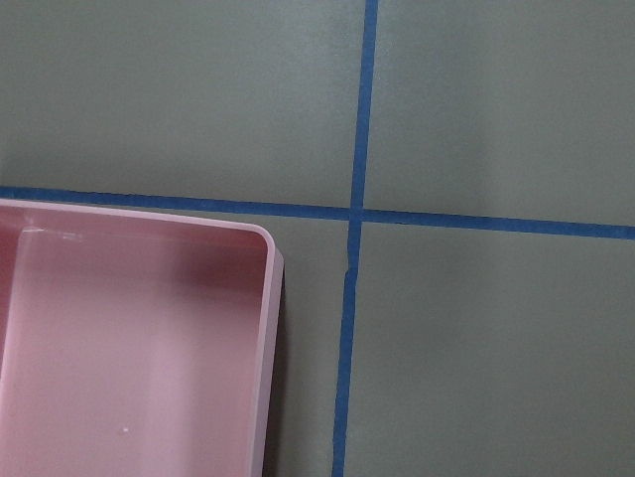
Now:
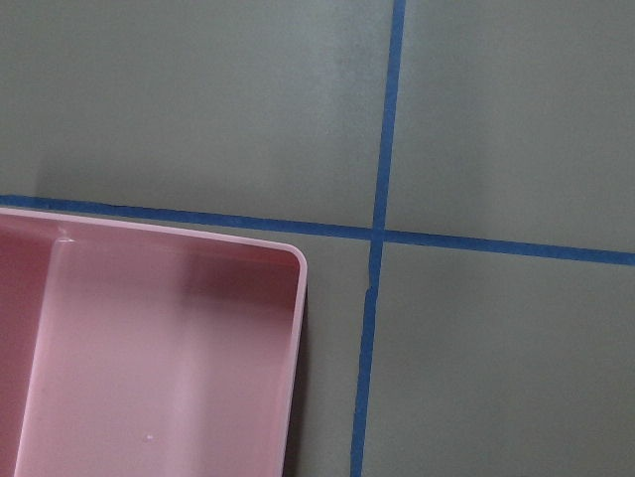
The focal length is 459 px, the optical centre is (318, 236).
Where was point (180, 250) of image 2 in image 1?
[151, 236]
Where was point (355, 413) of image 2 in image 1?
[337, 402]
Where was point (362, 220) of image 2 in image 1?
[339, 199]
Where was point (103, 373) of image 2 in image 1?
[75, 366]
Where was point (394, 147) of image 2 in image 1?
[371, 123]
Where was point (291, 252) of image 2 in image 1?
[258, 233]
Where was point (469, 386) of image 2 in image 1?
[455, 370]
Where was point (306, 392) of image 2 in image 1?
[285, 380]
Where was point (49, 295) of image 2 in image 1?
[17, 287]
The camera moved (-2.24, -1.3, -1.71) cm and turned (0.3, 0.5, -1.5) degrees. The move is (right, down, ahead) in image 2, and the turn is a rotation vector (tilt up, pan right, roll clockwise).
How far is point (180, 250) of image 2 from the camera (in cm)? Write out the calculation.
Match in image 1: (151, 236)
Lens distortion: small
With the camera's turn undone = (151, 236) rotated by (-0.3, -0.5, 1.5) degrees = (146, 234)
Parallax in x = 146 - 180 = -34 px
Pixels from centre = 146 - 318 = -172 px
Depth = (focal length * move right - pixels from centre * move ahead) / parallax = (459 * (-2.24) - (-172) * (-1.71)) / (-34) = (-1028.16 - 294.12) / (-34) = -1322.28 / (-34) = 38.9 cm
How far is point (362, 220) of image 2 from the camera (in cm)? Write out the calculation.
Match in image 1: (339, 199)
Lens distortion: small
With the camera's turn undone = (339, 199) rotated by (-0.3, -0.5, 1.5) degrees = (336, 202)
Parallax in x = 336 - 362 = -26 px
Pixels from centre = 336 - 318 = 18 px
Depth = (focal length * move right - pixels from centre * move ahead) / parallax = (459 * (-2.24) - 18 * (-1.71)) / (-26) = (-1028.16 - (-30.78)) / (-26) = -997.38 / (-26) = 38.4 cm
